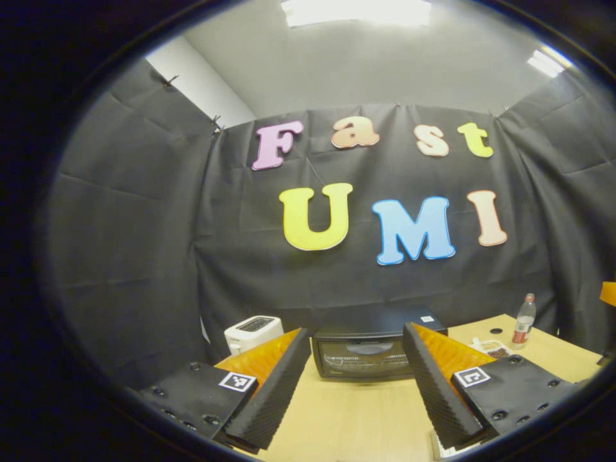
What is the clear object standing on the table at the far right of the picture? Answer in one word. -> Bottle
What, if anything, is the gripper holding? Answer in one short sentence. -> The gripper isn't holding anything.
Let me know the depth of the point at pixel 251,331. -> 24.1 inches or so.
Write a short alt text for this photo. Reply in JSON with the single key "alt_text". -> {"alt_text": "Fisheye view past two gripper fingers of a wooden table with appliances, in front of a black cloth backdrop with colorful letters."}
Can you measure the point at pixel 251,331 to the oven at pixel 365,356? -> About 15.2 inches.
